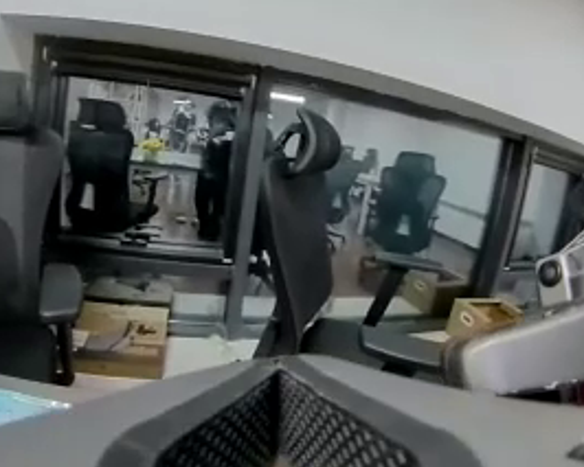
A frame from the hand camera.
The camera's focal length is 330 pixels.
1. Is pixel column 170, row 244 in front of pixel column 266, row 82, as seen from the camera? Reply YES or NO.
NO
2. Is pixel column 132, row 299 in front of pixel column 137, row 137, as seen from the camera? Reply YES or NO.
NO
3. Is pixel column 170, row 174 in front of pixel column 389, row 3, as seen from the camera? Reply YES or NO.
NO
